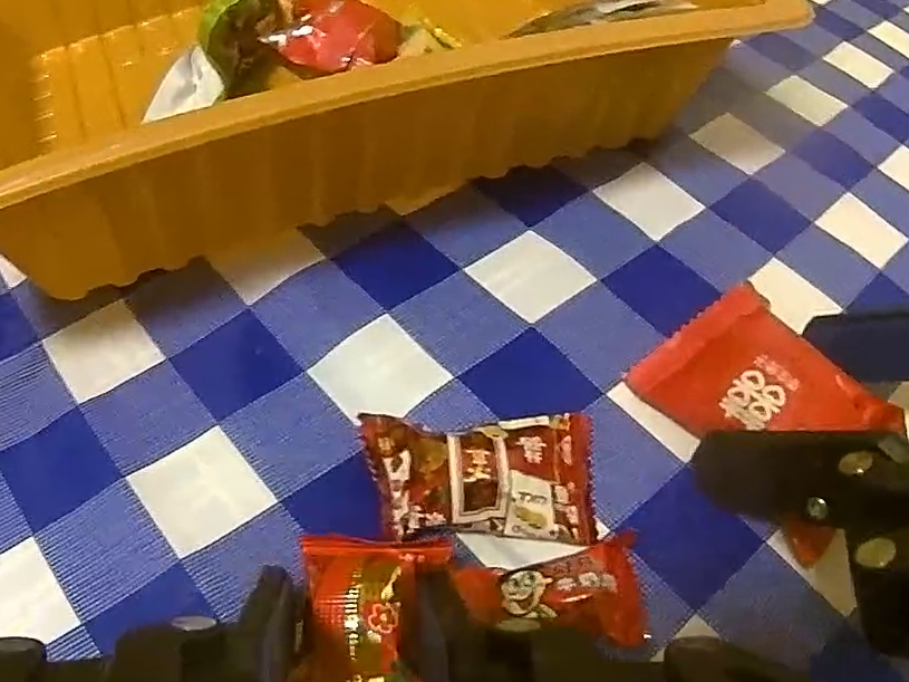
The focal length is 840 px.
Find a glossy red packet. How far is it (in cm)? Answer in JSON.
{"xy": [354, 668], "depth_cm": 14.1}
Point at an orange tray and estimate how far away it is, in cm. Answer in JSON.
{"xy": [44, 23], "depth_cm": 31.7}
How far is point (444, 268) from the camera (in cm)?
23.8
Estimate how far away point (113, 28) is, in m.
0.330
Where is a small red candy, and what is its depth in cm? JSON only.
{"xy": [514, 477], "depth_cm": 18.5}
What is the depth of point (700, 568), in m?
0.178
